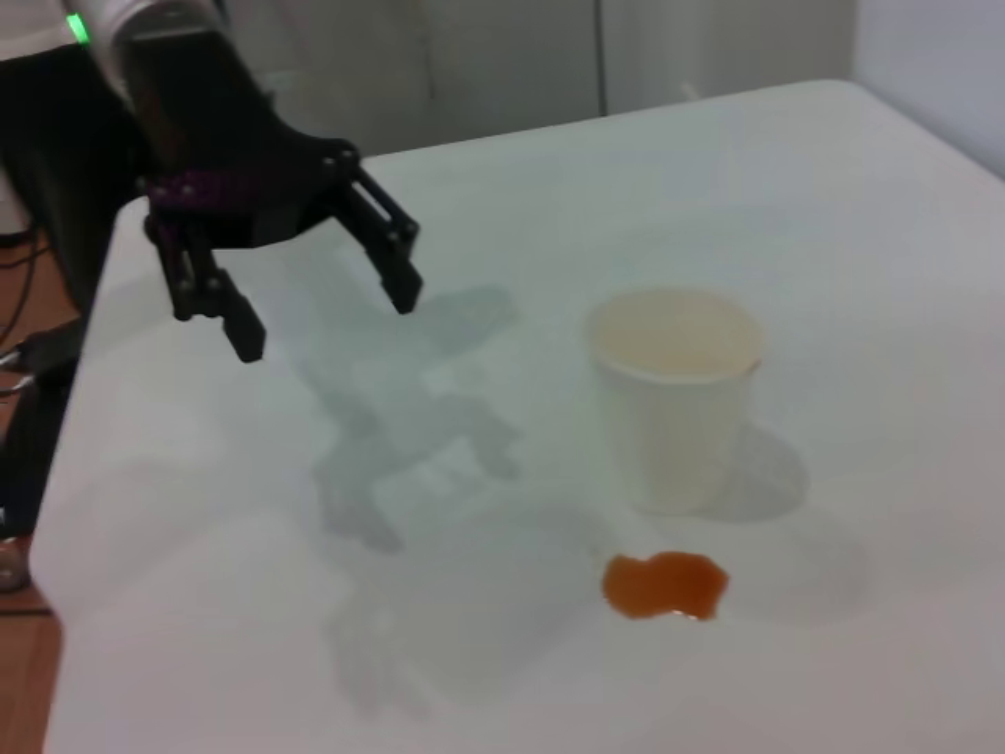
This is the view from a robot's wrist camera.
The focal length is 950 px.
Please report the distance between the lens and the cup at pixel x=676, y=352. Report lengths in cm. Depth: 41.3 cm.
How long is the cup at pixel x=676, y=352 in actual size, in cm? It comes to about 9.9 cm.
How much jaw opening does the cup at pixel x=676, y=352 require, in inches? It's about 2.4 in across.
